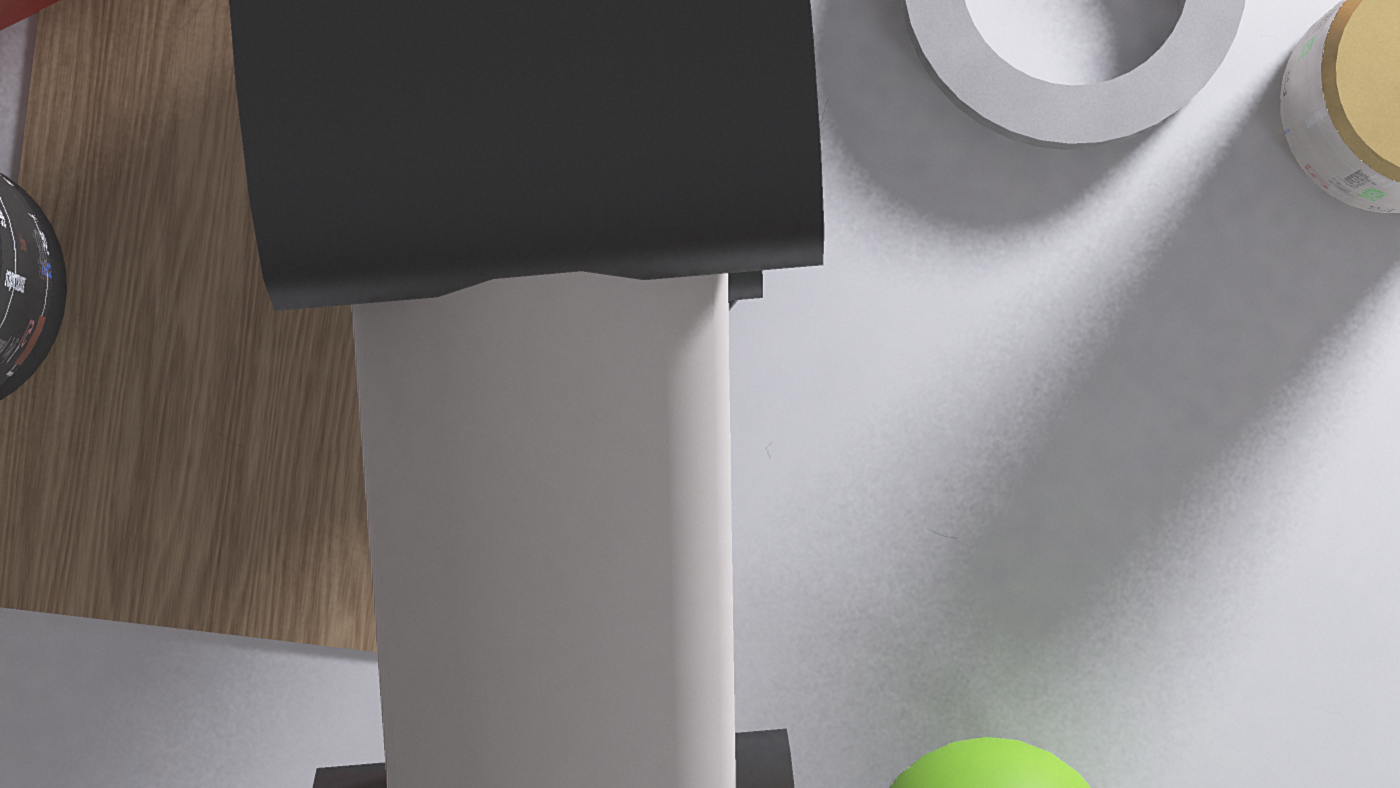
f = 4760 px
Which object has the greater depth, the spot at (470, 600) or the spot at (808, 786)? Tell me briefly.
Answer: The spot at (808, 786), I'd say.
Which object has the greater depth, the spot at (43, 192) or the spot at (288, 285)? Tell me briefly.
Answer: The spot at (43, 192), I'd say.
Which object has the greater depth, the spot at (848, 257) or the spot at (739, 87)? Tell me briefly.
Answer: The spot at (848, 257), I'd say.
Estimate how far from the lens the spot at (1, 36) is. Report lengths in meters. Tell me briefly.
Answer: 1.60 metres from the camera.
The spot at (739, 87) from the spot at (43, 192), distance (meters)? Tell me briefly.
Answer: Roughly 0.73 metres.
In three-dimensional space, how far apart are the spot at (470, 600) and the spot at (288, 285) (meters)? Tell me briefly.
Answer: Straight line: 0.09 metres.
